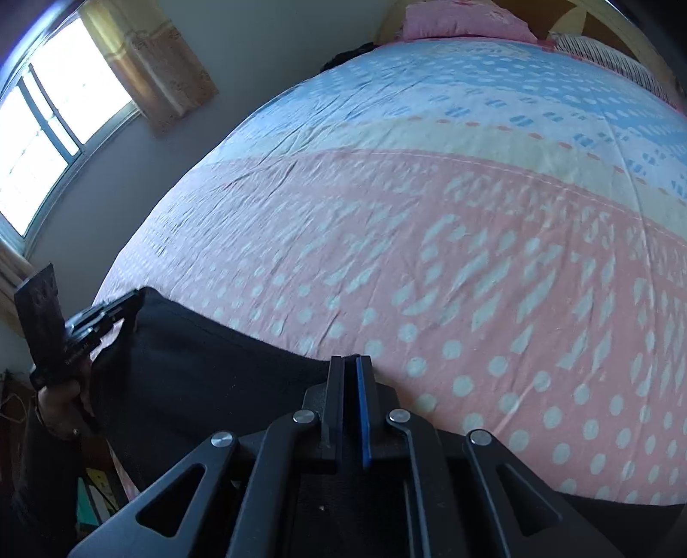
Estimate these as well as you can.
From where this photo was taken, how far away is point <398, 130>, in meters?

Approx. 0.237 m

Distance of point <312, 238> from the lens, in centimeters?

Approx. 19.3 cm

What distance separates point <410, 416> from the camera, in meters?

Approx. 0.075 m

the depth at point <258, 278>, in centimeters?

Approx. 19.1 cm

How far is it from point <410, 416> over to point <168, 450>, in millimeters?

Approx. 160 mm

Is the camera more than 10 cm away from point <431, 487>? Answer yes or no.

No

